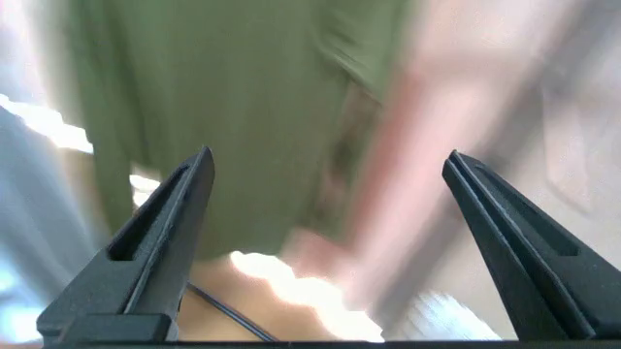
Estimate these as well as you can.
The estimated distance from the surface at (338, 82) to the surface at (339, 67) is 24 mm.
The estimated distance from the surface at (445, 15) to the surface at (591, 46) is 200 mm.
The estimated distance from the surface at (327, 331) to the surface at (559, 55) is 854 mm.
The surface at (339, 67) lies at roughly 452 mm from the camera.
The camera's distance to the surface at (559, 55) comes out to 449 mm.
